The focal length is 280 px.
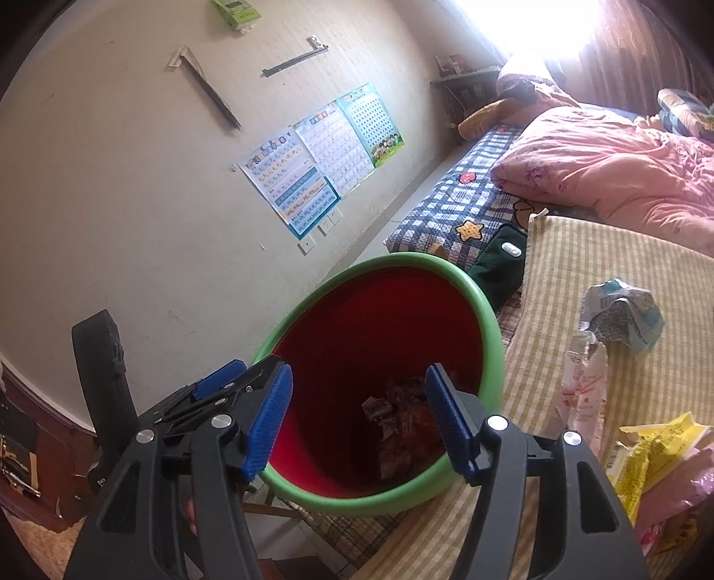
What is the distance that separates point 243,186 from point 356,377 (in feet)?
4.13

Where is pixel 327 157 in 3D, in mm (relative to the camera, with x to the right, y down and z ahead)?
(-183, -873, 1505)

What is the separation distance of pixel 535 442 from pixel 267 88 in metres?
1.69

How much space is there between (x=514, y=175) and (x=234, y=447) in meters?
0.97

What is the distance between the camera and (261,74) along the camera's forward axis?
1.05 meters

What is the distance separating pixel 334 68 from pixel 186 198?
1.24 metres

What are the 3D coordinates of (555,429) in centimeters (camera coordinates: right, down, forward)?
(12.8, 8.3, 12.9)

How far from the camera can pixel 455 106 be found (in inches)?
79.91

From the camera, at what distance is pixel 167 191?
3.262 ft

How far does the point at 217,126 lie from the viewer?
103.7 centimetres

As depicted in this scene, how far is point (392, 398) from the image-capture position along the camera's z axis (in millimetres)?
376

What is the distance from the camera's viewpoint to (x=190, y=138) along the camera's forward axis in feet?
3.19

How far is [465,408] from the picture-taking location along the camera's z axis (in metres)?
0.08

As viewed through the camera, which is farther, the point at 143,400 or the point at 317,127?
the point at 317,127

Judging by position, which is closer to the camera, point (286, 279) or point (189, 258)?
point (189, 258)

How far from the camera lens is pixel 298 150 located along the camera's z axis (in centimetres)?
137.2

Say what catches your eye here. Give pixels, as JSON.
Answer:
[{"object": "clear pink-printed wrapper", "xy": [585, 388]}, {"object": "crushed white-and-blue packet", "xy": [625, 312]}, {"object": "pink bag", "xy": [687, 486]}, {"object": "green-and-cream striped cloth", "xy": [603, 277]}]

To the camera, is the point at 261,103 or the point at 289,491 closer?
the point at 289,491
